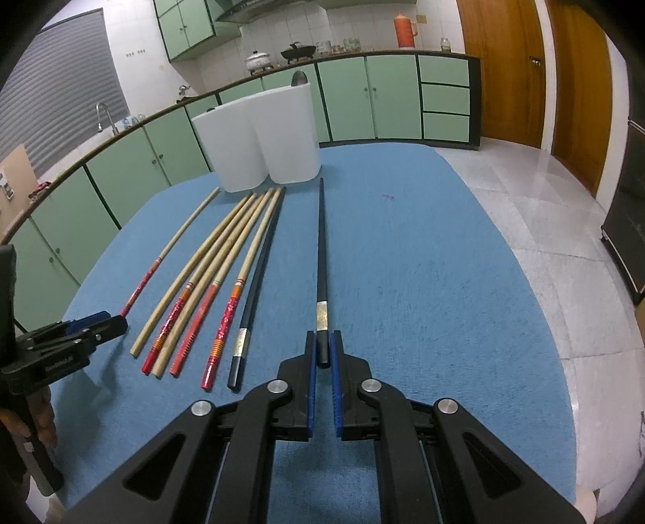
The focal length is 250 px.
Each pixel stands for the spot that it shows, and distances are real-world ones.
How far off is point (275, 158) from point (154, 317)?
8.79 inches

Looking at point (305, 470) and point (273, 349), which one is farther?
point (273, 349)

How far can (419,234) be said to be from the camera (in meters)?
0.190

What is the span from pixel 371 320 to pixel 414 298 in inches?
1.25

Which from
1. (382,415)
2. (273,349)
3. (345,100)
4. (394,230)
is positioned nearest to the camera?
(382,415)

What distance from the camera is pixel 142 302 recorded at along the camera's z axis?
19.9cm

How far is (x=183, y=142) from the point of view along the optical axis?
4.733 ft

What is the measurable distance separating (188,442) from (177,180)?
1.896 meters

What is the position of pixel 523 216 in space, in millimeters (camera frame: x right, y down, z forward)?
(1011, -291, 912)

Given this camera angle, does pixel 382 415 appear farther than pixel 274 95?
No

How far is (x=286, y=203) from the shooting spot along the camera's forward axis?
0.265 meters

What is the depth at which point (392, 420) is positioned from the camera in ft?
0.192

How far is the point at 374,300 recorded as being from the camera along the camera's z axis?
155mm

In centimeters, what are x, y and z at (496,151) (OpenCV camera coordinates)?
(145.6, -102.9, 149.5)

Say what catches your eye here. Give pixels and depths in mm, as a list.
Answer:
- white holder [262, 137]: 257 mm
- black chopstick [321, 242]: 199 mm

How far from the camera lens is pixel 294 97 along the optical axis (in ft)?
0.701

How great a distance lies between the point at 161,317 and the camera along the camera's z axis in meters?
0.181

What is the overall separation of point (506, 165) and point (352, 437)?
200.9 centimetres
